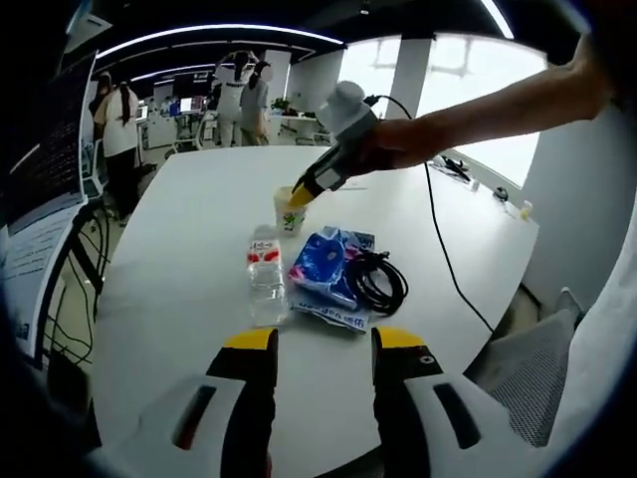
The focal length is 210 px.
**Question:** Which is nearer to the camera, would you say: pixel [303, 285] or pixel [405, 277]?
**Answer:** pixel [303, 285]

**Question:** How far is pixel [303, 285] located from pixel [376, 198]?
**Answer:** about 44.5 cm

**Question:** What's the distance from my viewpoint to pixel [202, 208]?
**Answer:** about 43.6 cm

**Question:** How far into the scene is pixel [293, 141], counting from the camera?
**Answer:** about 376.3 cm

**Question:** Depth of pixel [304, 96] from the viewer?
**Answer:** about 490.4 cm

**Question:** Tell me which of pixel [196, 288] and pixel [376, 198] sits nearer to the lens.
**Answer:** pixel [196, 288]

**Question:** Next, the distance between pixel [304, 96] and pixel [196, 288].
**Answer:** about 615.4 cm

